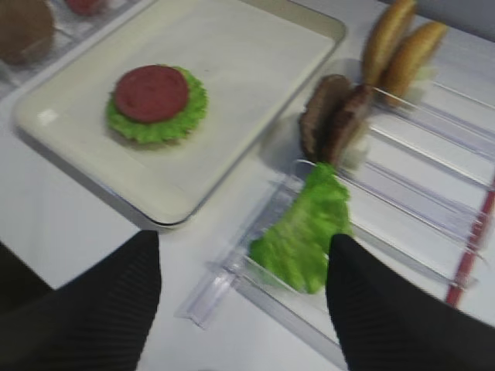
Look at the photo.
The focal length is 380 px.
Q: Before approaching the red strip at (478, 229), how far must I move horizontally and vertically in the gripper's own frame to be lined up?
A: 8.6 in to the right, 4.5 in down
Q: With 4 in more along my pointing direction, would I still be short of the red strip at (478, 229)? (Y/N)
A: Y
